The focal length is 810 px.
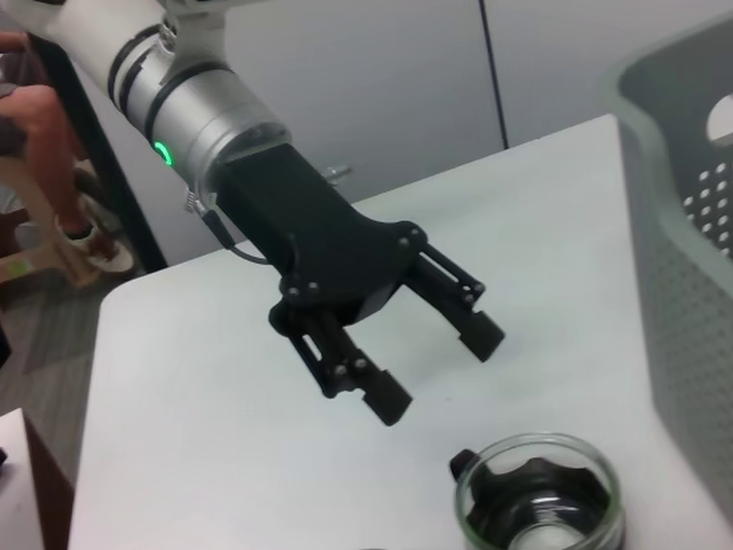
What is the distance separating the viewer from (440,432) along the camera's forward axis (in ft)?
1.57

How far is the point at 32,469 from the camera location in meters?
0.93

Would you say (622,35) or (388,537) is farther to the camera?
(622,35)

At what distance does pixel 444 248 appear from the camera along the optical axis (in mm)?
644

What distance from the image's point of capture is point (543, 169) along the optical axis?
27.72 inches

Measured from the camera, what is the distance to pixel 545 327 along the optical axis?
532 mm

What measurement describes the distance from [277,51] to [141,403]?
0.36 metres

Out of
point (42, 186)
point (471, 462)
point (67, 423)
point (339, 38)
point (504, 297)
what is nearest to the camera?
point (471, 462)

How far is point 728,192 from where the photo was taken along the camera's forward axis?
1.391 ft

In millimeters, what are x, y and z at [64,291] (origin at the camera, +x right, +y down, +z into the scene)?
(-906, 49, 2463)

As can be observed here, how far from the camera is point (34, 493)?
0.89 meters

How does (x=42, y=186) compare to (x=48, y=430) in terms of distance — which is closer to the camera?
(x=48, y=430)

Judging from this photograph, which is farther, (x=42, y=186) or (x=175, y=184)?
(x=42, y=186)

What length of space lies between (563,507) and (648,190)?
0.17 meters

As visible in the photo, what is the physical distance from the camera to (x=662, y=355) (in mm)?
394

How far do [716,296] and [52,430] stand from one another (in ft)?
6.04

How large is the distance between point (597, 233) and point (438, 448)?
0.23 metres

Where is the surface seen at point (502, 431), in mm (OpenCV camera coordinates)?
(79, 91, 467)

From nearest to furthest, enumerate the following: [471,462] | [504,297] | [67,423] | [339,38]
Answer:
1. [471,462]
2. [504,297]
3. [339,38]
4. [67,423]

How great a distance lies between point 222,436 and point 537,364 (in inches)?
8.23

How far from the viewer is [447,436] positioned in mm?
475

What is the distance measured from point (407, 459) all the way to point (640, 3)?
0.53 meters

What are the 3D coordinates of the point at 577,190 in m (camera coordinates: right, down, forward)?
(0.171, -0.068, 0.660)
